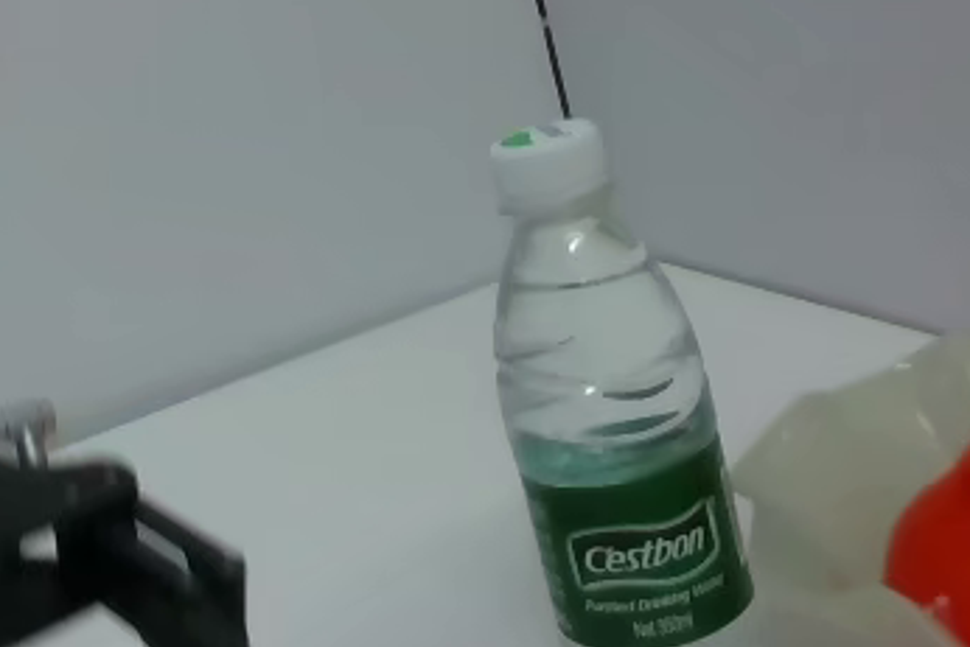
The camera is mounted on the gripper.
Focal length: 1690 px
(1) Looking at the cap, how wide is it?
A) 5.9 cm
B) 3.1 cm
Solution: B)
